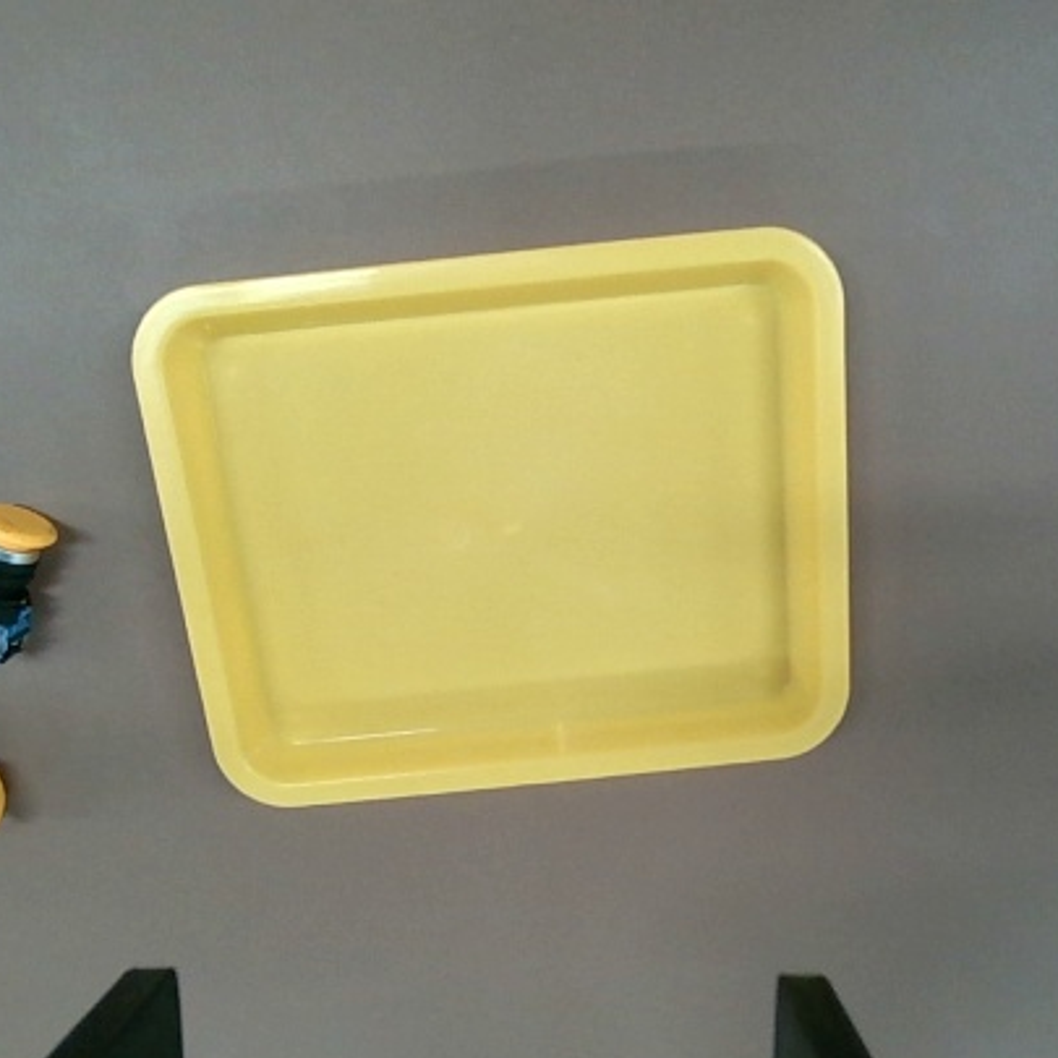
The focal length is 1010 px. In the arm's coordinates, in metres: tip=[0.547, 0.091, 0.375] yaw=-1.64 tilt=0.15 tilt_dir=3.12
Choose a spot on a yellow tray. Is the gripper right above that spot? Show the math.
Yellow tray: at (508, 510)
Spot straight below the gripper: (523, 556)
Gap right in the image ≈ -0.007 m
Gap up in the image ≈ 0.024 m
Image right, in the arm's axes = (cos(yaw), sin(yaw)) = (cos(-1.64), sin(-1.64)) = (-0.069, -0.998)
Image up, in the arm's axes = (-sin(yaw), cos(yaw)) = (0.998, -0.069)
Move = gap right × image right + gap up × image up = -0.007 × (-0.069, -0.998) + 0.024 × (0.998, -0.069) = (0.024, 0.005) m
New position = tip + move = (0.547, 0.091) + (0.024, 0.005) = (0.571, 0.096) m
Distance to move = √(0.024² + 0.005²) = 0.025 m
Lined up (within 0.02 m)? 0.025 ≥ 0.02, so no
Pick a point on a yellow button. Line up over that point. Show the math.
Yellow button: at (14, 529)
Spot straight below the gripper: (523, 556)
Gap right in the image ≈ -0.250 m
Gap up in the image ≈ 0.023 m
Image right, in the arm's axes = (cos(yaw), sin(yaw)) = (cos(-1.64), sin(-1.64)) = (-0.069, -0.998)
Image up, in the arm's axes = (-sin(yaw), cos(yaw)) = (0.998, -0.069)
Move = gap right × image right + gap up × image up = -0.250 × (-0.069, -0.998) + 0.023 × (0.998, -0.069) = (0.040, 0.248) m
New position = tip + move = (0.547, 0.091) + (0.040, 0.248) = (0.587, 0.339) m
Distance to move = √(0.040² + 0.248²) = 0.251 m
Lined up before moving (within 0.02 m)? 0.251 ≥ 0.02, so no
